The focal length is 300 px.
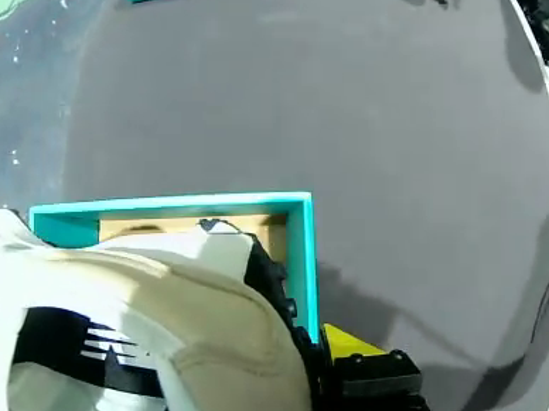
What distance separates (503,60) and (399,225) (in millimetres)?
461

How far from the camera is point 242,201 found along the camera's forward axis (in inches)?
10.01

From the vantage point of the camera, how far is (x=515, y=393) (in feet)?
1.20

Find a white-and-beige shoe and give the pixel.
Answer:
(152,374)

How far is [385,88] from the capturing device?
0.42 meters

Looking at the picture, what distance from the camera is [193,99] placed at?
403mm

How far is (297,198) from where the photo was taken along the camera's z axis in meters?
0.25

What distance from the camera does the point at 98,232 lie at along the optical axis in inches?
14.69

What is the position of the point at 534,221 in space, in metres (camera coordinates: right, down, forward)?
(0.484, 0.024, 0.406)

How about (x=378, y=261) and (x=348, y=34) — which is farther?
(x=348, y=34)

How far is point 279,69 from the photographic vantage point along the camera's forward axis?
16.28 inches

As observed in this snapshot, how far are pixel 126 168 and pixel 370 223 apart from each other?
350mm

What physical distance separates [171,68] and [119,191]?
0.20 m

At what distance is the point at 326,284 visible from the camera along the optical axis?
383mm

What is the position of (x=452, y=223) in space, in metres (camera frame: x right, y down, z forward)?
(0.268, 0.026, 0.398)

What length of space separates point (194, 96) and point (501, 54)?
0.62 m
